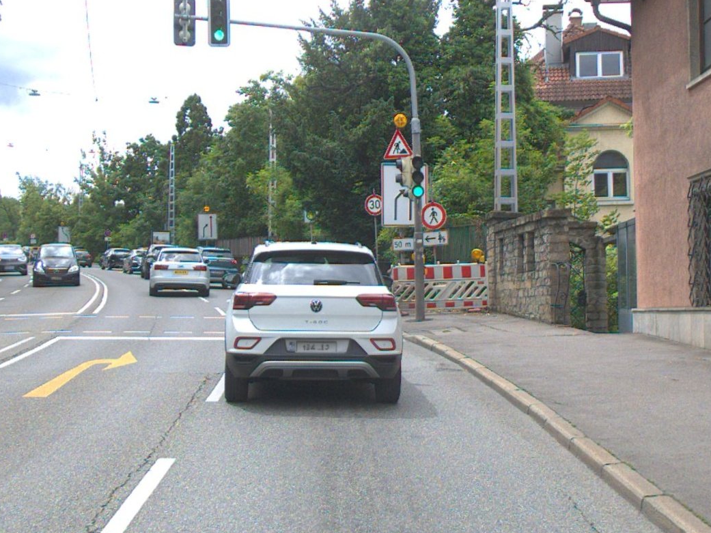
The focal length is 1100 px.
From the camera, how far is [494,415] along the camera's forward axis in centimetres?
1064

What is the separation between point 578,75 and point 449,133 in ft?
30.4

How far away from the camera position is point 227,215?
233 feet

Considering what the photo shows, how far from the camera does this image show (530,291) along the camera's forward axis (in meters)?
21.3

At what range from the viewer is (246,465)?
8.18 meters

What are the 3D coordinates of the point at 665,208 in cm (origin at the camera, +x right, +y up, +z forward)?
(473, 85, 1679)

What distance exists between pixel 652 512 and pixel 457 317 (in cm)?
1636

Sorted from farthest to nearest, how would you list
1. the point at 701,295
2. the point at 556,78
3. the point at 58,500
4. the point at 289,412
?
the point at 556,78
the point at 701,295
the point at 289,412
the point at 58,500

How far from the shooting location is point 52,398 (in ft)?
38.3

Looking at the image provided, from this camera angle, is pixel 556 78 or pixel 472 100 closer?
pixel 472 100

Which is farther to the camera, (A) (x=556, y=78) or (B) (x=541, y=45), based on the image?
(A) (x=556, y=78)

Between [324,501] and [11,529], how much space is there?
1947 mm

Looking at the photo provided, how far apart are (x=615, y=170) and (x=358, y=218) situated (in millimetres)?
10215

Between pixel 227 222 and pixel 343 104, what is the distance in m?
33.4

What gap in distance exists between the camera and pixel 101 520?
6523 mm

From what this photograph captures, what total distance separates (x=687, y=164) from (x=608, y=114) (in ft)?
79.2

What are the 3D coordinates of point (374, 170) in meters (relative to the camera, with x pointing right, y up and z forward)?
(0.60, 2.84, 34.34)

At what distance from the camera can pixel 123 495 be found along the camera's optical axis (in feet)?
23.5

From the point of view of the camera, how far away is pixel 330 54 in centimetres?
3740

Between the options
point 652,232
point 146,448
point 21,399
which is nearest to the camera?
point 146,448

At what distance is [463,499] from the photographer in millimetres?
7177

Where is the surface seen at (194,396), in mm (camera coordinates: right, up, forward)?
(-1698, -1317, 11709)

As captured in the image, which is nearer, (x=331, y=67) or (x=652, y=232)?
(x=652, y=232)
